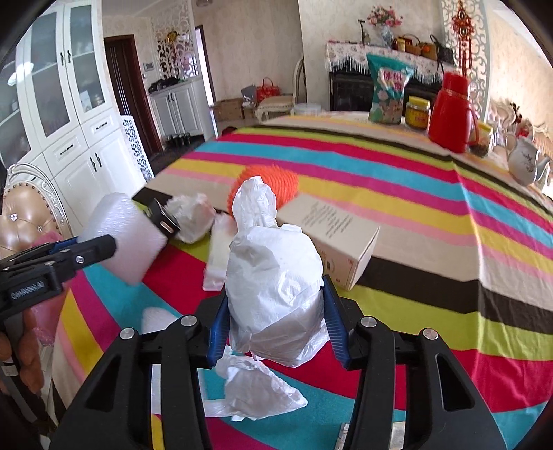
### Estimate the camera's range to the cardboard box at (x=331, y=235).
7.4 inches

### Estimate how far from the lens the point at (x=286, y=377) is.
5.7 inches

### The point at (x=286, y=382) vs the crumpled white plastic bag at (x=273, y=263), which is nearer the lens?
The crumpled white plastic bag at (x=273, y=263)

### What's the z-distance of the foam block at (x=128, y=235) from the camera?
6.0 inches

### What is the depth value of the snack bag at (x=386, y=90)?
19.1 inches

